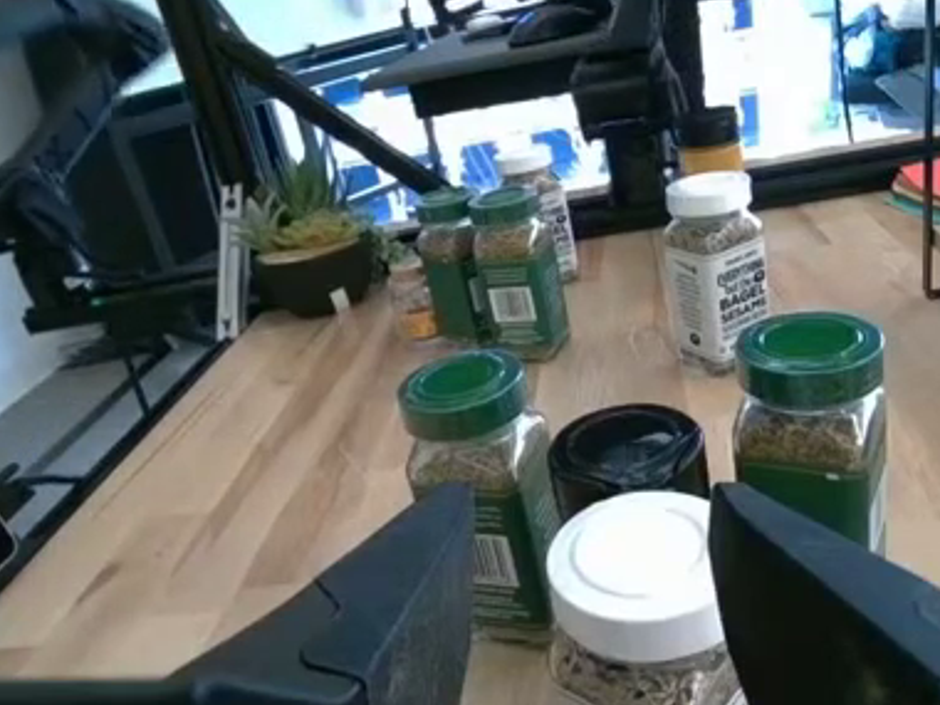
Operator: Could you work out how far sideways the hand has to go to line up with the black-lidded jar located at column 629, row 453? (in centimeters) No need to be exact.
Robot: right 2
Operator: fingertips—the green-lidded jar located at column 505, row 458 distance? (in centimeters) No need to be exact.
Robot: 16
Operator: Left or right of the claw is the white-lidded spice jar located at column 636, row 646?
Robot: right
Operator: Forward gap along the gripper's axis between gripper tips and the white-lidded spice jar located at column 636, row 646? (in centimeters) No need to be exact.
Robot: 4
